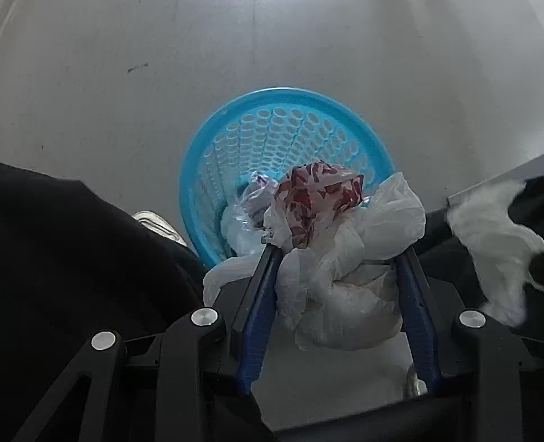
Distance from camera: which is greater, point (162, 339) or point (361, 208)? point (361, 208)
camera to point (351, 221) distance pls 11.9 centimetres
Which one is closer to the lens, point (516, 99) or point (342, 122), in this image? point (342, 122)
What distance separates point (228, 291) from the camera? 10.1 centimetres
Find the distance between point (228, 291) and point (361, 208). 5.6 centimetres
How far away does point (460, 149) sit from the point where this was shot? 74.3 centimetres
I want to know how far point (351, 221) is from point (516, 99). 106.8 centimetres
